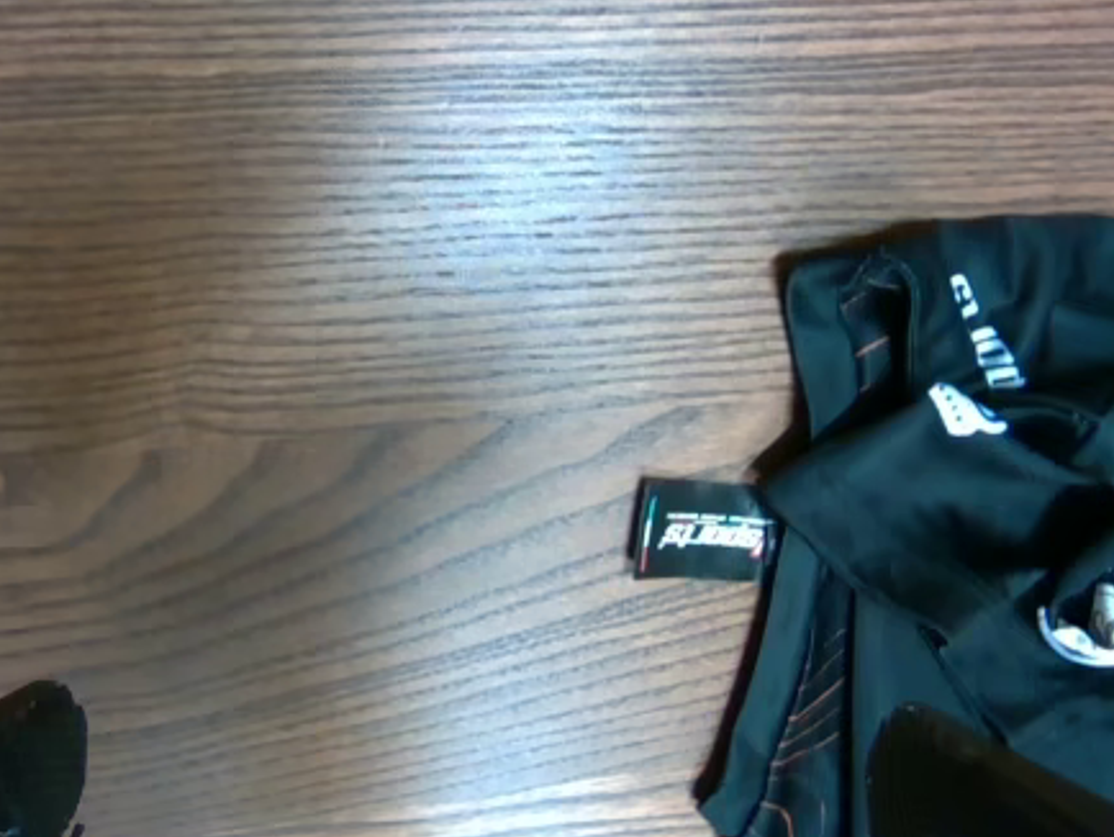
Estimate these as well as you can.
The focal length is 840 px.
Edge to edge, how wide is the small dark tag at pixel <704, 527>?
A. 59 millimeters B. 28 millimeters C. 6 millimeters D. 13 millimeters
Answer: B. 28 millimeters
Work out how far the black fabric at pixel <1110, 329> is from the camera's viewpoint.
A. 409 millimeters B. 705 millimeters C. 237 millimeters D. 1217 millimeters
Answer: C. 237 millimeters
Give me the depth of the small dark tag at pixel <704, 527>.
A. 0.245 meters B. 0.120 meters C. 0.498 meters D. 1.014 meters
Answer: A. 0.245 meters
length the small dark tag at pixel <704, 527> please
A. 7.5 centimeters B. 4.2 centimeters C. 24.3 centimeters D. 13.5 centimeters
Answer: B. 4.2 centimeters
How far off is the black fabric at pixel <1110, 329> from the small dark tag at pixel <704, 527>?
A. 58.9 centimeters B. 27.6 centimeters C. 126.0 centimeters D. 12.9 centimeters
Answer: D. 12.9 centimeters
